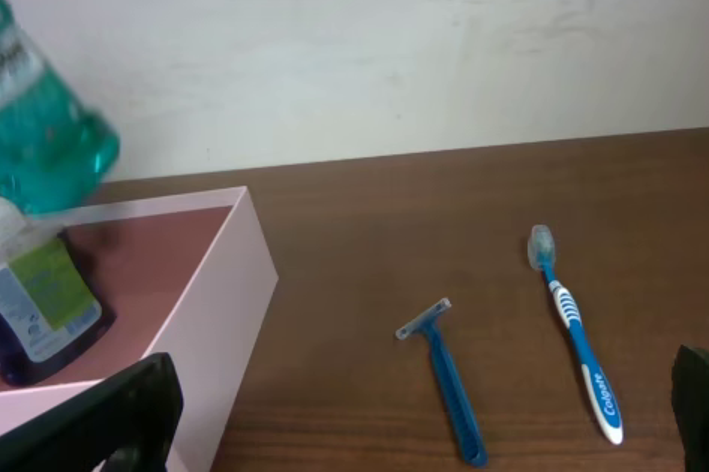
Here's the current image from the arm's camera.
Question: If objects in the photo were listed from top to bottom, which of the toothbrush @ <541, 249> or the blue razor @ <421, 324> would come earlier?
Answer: the toothbrush

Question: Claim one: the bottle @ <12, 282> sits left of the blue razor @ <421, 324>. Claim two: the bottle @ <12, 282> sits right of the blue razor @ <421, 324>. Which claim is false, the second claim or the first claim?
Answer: the second claim

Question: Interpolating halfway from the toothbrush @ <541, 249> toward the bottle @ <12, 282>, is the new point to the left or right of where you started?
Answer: left

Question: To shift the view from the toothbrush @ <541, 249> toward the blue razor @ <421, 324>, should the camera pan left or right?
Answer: left

